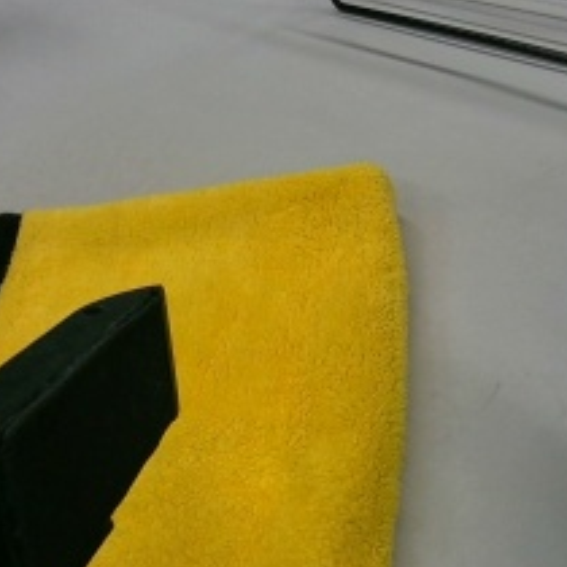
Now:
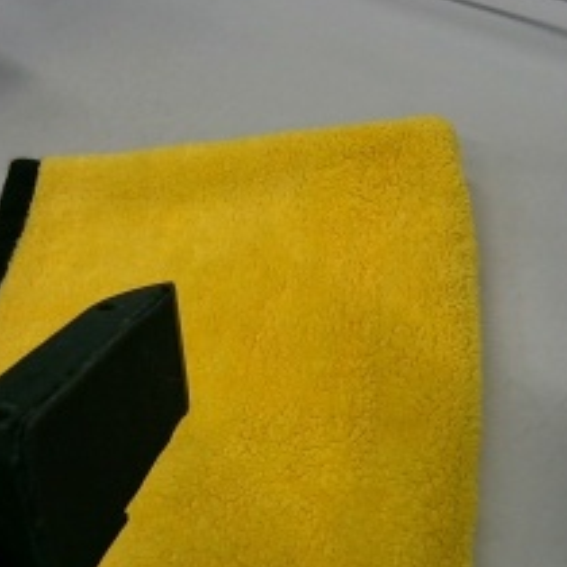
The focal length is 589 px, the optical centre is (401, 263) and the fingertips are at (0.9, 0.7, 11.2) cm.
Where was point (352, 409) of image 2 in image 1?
[290, 420]
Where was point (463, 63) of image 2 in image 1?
[403, 114]
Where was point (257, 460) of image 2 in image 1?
[207, 468]
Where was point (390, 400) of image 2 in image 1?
[322, 411]
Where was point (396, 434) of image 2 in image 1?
[325, 438]
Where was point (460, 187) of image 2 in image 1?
[389, 224]
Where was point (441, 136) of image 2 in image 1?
[373, 180]
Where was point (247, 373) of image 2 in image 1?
[200, 394]
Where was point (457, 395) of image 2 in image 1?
[380, 403]
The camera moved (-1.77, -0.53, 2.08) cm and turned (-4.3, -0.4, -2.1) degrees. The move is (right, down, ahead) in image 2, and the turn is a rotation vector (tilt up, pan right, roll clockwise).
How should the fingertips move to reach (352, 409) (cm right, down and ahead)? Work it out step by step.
Match in image 1: (290, 420)
Lens distortion: small
With the camera's turn undone = (290, 420) rotated by (4.3, 0.4, 2.1) degrees = (291, 369)
Shift in x = 291 - 352 = -61 px
Pixels from centre = 291 - 401 = -110 px
Depth = (focal length × move right - pixels from centre × move ahead) / shift = (589 × (-1.77) - (-110) × 2.08) / (-61) = (-1042.53 - (-228.8)) / (-61) = -813.73 / (-61) = 13.3 cm
Right of the camera = (x - centre x) × depth / focal length = (352 - 401) × 13.3 / 589 = -1.1 cm
Down from the camera = (y - centre y) × depth / focal length = (409 - 263) × 13.3 / 589 = 3.3 cm
Offset = (right, down, depth) - fingertips = (-1.1, 3.3, 13.3) - (0.9, 0.7, 11.2) = (-2.0, 2.6, 2.1) cm
Between the fingers? no
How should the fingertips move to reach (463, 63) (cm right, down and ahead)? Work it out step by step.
Match in image 1: (403, 114)
Lens distortion: small
With the camera's turn undone = (403, 114) rotated by (4.3, 0.4, 2.1) degrees = (414, 66)
Shift in x = 414 - 463 = -49 px
Pixels from centre = 414 - 401 = 13 px
Depth = (focal length × move right - pixels from centre × move ahead) / shift = (589 × (-1.77) - 13 × 2.08) / (-49) = (-1042.53 - 27.04) / (-49) = -1069.57 / (-49) = 21.8 cm
Right of the camera = (x - centre x) × depth / focal length = (463 - 401) × 21.8 / 589 = 2.3 cm
Down from the camera = (y - centre y) × depth / focal length = (63 - 263) × 21.8 / 589 = -7.4 cm
Offset = (right, down, depth) - fingertips = (2.3, -7.4, 21.8) - (0.9, 0.7, 11.2) = (1.4, -8.1, 10.6) cm
Between the fingers? no
